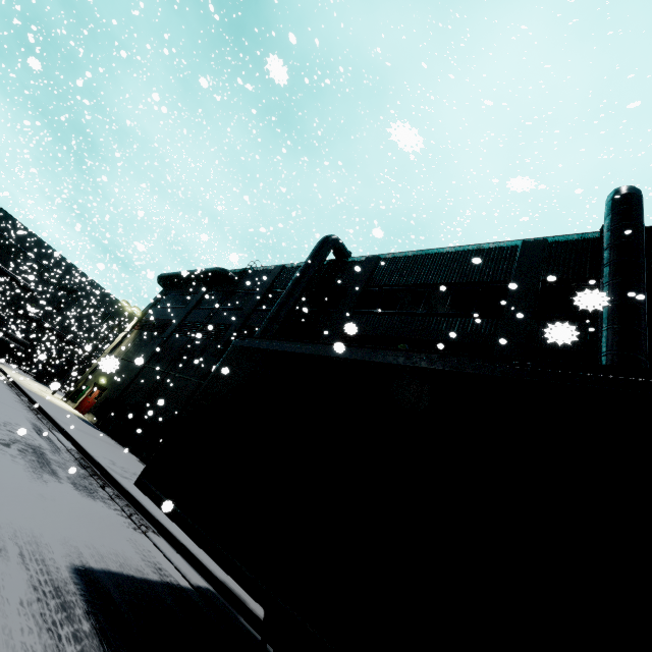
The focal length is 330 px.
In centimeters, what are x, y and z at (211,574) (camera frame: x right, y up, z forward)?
(-225, -486, 639)

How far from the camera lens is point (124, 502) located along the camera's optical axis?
859 centimetres

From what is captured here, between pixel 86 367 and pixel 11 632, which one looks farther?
pixel 86 367

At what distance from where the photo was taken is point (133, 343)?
2842 centimetres

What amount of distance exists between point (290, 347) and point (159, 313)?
29224 millimetres

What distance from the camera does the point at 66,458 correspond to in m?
10.2

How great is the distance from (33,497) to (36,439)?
19.7 ft

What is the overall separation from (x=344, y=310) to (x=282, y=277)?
7.77 m

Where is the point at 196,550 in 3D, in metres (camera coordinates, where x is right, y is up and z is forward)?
(-2.79, -4.82, 7.00)

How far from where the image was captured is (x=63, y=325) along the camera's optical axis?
4753 cm

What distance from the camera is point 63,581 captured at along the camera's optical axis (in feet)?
13.3

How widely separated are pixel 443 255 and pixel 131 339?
88.9ft

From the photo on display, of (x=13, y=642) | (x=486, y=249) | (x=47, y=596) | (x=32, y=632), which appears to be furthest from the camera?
(x=486, y=249)

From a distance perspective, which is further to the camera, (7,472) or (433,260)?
(433,260)

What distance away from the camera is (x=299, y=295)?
17844 millimetres

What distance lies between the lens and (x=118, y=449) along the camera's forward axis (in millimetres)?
16531

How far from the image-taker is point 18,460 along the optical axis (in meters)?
7.58

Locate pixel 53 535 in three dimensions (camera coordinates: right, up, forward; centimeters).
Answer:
(-422, -324, 505)

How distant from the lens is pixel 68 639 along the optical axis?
3.19 m

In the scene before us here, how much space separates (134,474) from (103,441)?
5.73 metres

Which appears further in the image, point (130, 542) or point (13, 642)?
point (130, 542)

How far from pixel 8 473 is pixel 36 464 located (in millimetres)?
1789

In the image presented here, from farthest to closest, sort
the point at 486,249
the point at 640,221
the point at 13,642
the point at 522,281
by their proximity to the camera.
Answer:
the point at 486,249 → the point at 522,281 → the point at 640,221 → the point at 13,642
